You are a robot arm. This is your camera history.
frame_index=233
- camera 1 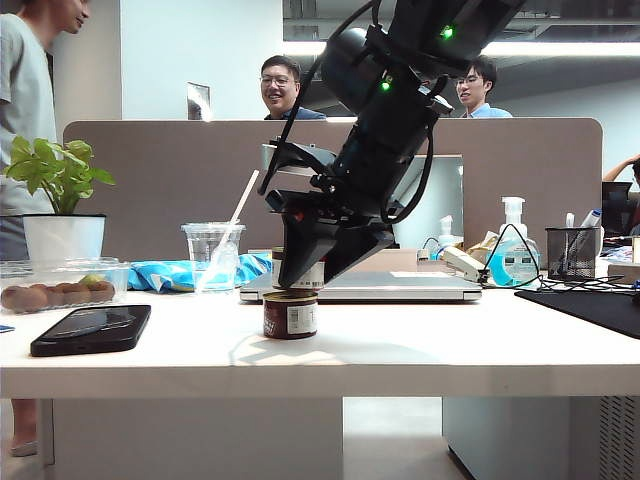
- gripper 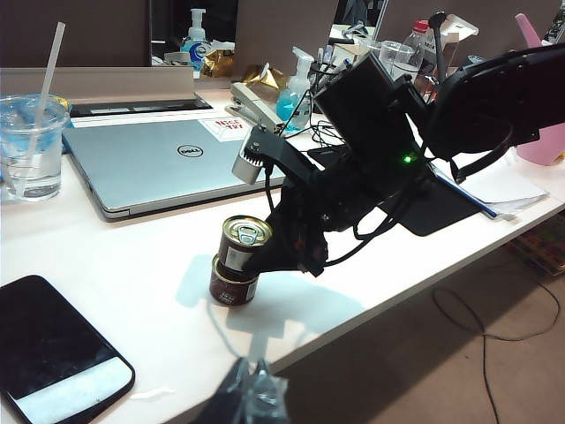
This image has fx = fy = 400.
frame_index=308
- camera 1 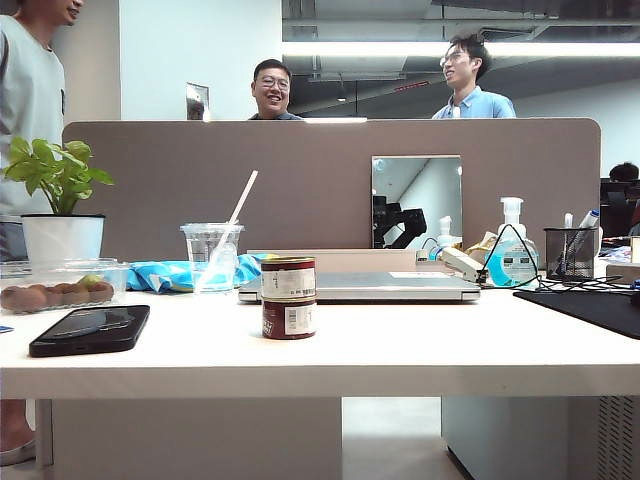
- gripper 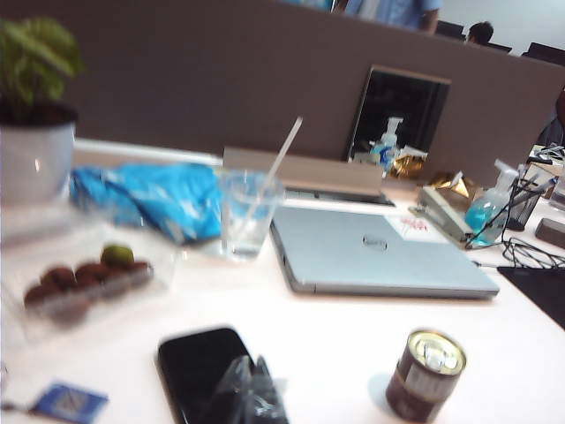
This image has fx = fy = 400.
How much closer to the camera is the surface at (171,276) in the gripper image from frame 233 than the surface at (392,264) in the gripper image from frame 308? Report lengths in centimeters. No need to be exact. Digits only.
15
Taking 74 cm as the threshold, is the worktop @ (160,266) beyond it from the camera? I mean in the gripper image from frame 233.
No
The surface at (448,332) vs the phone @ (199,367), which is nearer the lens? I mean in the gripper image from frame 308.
phone @ (199,367)
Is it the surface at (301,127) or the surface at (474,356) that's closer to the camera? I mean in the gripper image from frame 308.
surface at (474,356)
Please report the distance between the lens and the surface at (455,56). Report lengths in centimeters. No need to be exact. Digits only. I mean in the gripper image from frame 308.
86
